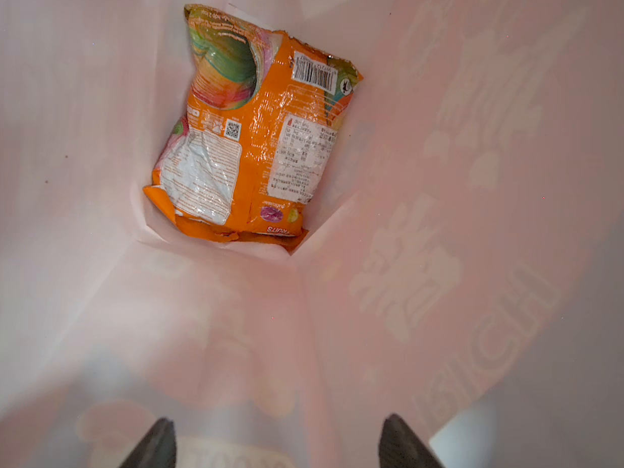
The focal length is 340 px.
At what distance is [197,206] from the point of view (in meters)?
0.258

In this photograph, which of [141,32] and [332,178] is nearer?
[141,32]

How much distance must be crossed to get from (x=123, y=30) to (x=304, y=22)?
0.144 metres

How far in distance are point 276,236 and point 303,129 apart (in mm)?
87

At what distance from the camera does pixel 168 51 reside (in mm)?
230

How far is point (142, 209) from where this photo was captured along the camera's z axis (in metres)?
0.242

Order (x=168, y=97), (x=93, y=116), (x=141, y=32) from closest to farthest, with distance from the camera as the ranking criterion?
(x=93, y=116)
(x=141, y=32)
(x=168, y=97)

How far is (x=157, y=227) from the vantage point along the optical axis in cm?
24.8

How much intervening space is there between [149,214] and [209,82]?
0.103 metres

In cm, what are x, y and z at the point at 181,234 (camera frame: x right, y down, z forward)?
(-10.3, 0.0, 25.6)

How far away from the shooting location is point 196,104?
248 millimetres

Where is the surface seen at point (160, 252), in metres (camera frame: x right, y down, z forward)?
(-0.110, 0.012, 0.237)

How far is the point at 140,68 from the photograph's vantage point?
210mm

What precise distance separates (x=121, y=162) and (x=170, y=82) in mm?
68

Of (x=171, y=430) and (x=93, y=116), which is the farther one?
(x=93, y=116)

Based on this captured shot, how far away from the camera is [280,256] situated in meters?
0.290

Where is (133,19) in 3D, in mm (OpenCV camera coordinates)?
(-106, -119, 192)

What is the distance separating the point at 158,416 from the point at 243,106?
0.202m

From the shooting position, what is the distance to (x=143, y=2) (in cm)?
19.6

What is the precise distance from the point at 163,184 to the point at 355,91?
0.172 metres

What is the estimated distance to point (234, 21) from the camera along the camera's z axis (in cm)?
24.8

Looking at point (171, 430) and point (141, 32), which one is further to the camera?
point (141, 32)

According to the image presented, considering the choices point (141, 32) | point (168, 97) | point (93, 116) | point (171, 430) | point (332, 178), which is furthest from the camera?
point (332, 178)
